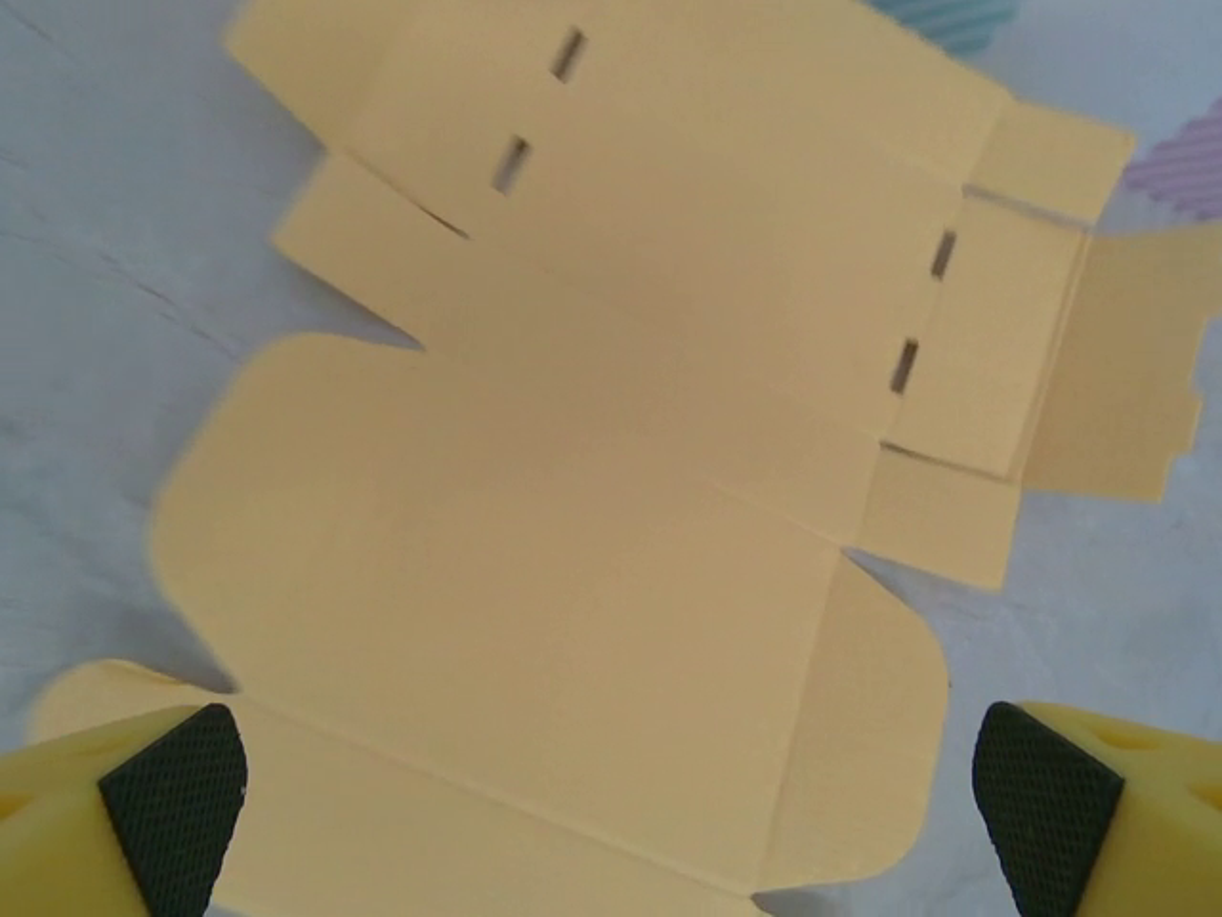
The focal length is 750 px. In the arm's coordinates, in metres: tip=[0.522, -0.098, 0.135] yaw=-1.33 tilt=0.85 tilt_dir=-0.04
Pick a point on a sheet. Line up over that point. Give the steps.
Sheet: pixel (573, 535)
Going straight down, the gripper lands at: (477, 739)
Error right in the image: about 0.024 m
Error up in the image: about 0.054 m
Image right, in the arm's axes = (cos(yaw), sin(yaw)) = (cos(-1.33), sin(-1.33)) = (0.238, -0.971)
Image up, in the arm's axes = (-sin(yaw), cos(yaw)) = (0.971, 0.238)
Move = error right * image right + error up * image up = 0.024 * (0.238, -0.971) + 0.054 * (0.971, 0.238) = (0.058, -0.010) m
Goal = tip + move = (0.522, -0.098) + (0.058, -0.010) = (0.580, -0.108) m
Distance to move = sqrt(0.058^2 + (-0.010)^2) = 0.059 m
Lined up already (within 0.02 m)? 0.059 >= 0.02, so no
